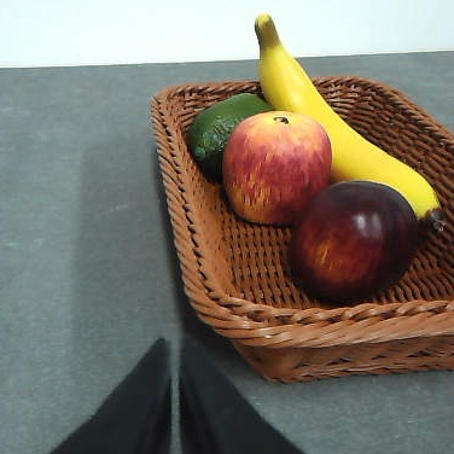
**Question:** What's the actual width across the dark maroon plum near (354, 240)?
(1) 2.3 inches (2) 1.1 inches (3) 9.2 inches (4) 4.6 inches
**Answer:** (1)

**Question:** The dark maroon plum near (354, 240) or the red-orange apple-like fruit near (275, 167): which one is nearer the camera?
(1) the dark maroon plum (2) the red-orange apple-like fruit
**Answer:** (1)

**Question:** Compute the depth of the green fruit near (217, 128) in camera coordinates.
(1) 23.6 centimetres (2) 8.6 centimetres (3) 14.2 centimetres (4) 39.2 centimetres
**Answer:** (4)

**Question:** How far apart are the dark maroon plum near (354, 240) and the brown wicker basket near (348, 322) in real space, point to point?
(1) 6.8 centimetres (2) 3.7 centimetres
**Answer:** (1)

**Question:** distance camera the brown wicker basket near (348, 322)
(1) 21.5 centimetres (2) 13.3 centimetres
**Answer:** (1)

